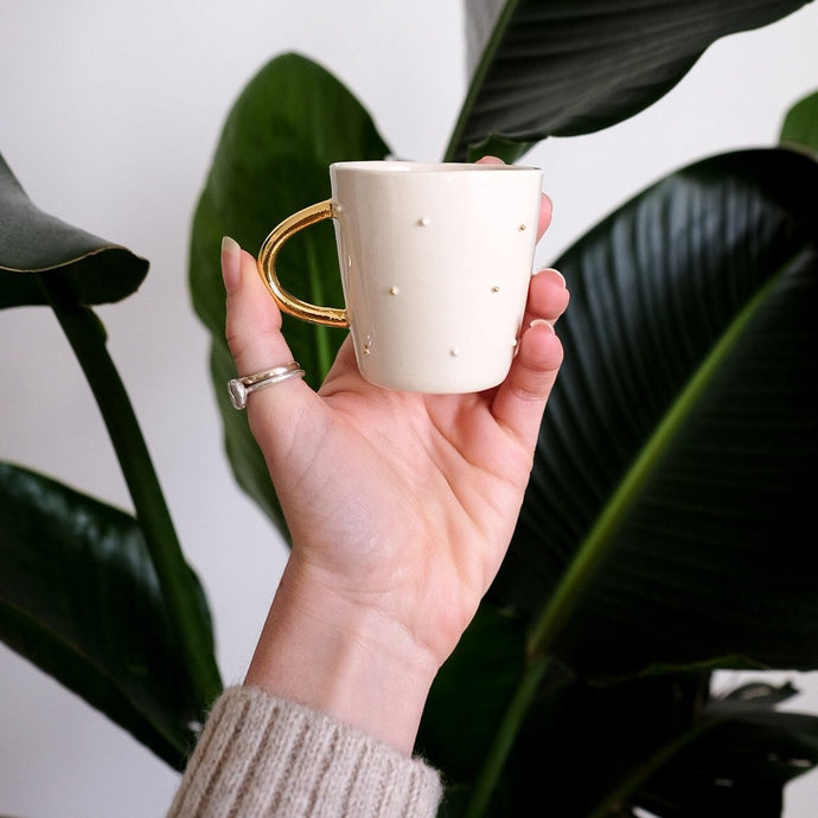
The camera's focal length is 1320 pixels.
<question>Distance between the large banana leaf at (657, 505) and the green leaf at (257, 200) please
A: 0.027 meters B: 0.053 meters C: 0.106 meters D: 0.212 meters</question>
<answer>D</answer>
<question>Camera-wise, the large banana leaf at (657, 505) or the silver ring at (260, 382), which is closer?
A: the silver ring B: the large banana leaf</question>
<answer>A</answer>
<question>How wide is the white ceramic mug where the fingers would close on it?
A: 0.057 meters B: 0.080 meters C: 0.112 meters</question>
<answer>B</answer>
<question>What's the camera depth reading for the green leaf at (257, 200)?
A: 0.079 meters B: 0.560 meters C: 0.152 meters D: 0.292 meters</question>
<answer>B</answer>
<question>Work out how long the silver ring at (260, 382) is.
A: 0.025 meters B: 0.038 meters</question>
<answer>A</answer>
